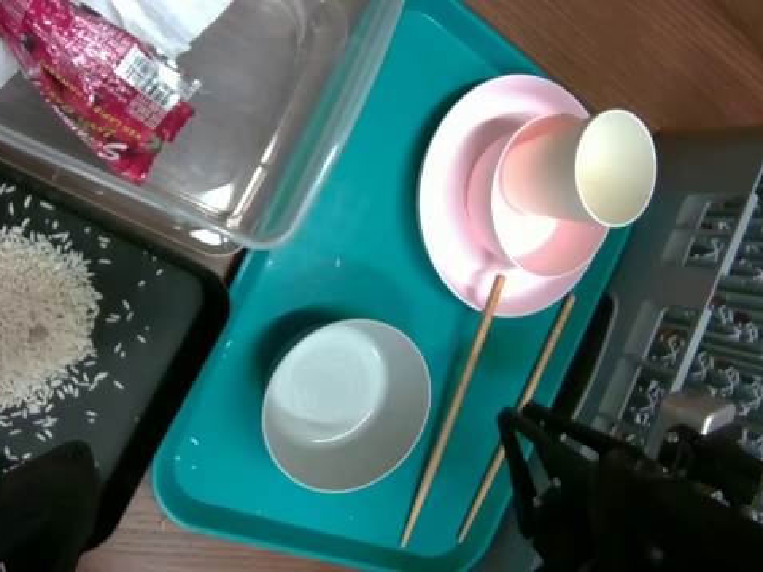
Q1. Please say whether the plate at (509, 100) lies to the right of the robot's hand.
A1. yes

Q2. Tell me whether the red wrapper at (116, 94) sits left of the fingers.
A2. yes

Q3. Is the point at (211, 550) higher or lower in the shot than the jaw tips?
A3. lower

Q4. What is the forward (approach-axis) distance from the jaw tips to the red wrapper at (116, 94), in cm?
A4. 20.7 centimeters

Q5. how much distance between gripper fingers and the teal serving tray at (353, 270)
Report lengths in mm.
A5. 288 millimeters

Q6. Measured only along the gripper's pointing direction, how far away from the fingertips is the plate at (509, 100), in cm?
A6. 34.7 centimeters

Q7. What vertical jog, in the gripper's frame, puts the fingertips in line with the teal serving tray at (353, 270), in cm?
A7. 8.4 centimeters down

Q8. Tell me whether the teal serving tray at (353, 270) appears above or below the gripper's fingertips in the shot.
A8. above

